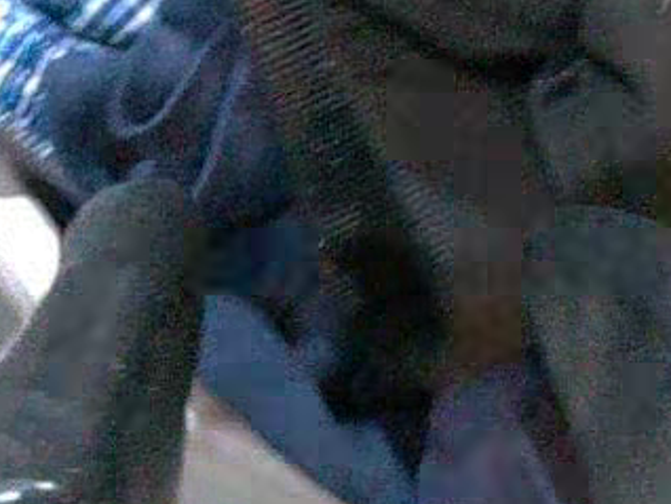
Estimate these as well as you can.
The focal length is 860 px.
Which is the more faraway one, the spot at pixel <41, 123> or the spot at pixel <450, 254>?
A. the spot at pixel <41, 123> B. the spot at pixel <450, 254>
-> A
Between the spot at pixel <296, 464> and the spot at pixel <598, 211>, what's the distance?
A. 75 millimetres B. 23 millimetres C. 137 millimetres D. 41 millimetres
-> A
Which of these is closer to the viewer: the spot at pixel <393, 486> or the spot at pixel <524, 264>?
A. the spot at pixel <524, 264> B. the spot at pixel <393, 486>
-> A
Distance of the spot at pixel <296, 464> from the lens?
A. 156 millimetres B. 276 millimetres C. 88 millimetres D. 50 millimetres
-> A
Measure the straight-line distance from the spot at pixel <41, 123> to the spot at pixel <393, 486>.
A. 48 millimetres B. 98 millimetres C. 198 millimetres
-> B
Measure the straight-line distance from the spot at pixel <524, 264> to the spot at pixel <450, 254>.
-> 12 millimetres
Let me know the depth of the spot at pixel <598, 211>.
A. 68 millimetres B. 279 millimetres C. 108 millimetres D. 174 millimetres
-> C
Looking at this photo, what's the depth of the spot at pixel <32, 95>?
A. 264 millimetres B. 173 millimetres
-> B
